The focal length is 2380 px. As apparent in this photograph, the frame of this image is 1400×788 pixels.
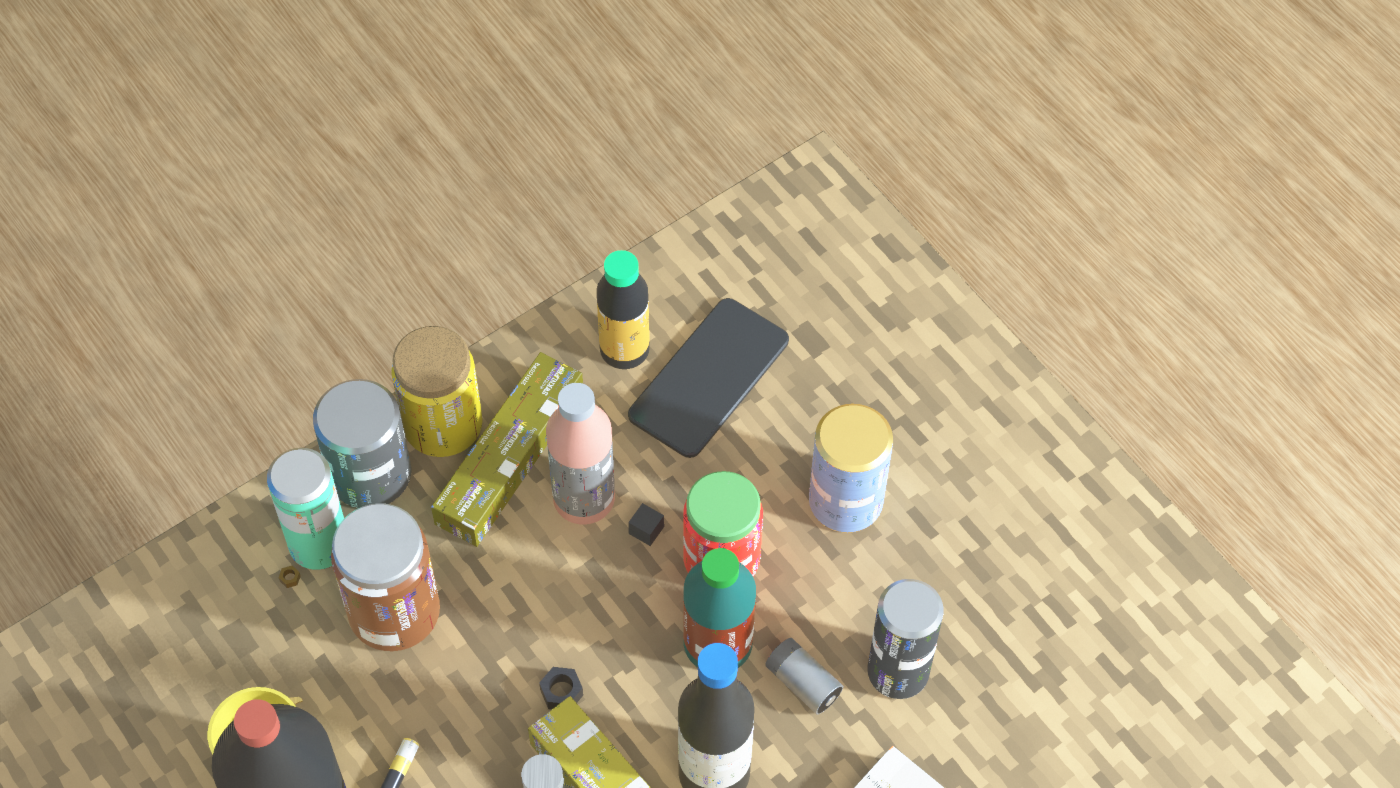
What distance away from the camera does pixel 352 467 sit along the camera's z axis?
2.038 meters

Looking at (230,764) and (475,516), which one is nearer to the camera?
(230,764)

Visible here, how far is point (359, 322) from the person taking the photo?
3.278 m

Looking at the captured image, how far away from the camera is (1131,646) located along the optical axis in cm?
204.9

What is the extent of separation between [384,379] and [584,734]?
1.345m

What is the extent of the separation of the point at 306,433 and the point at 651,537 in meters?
1.212

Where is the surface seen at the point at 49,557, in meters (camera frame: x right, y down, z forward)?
(-0.846, 0.213, 3.097)

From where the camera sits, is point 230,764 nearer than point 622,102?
Yes

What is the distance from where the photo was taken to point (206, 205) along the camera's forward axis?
3372 millimetres

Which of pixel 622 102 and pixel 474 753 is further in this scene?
pixel 622 102

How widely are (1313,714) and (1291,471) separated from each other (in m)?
1.195

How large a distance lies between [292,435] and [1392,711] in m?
1.472

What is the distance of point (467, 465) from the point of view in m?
2.092

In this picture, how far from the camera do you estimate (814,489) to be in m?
2.069

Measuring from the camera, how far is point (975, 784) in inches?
78.19

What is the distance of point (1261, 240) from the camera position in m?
3.354

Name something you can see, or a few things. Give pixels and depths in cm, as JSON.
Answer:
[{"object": "bottle", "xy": [719, 605], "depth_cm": 193.3}, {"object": "jar", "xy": [385, 577], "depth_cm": 192.7}]

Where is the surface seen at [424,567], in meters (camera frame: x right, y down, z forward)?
(-0.226, 0.142, 1.954)
